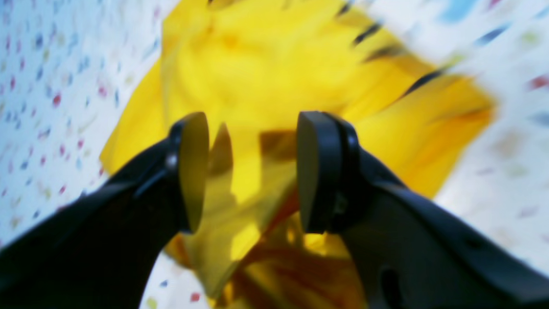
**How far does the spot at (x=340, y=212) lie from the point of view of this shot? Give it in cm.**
About 9.2 cm.

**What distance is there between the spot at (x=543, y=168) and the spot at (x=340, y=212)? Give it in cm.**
About 13.5 cm, straight-line.

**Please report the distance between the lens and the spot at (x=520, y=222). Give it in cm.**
I'd say 15.5 cm.

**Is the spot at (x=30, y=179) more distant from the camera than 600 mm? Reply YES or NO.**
NO

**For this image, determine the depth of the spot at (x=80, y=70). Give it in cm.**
It's about 27.3 cm away.

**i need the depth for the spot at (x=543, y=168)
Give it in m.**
About 0.154 m.

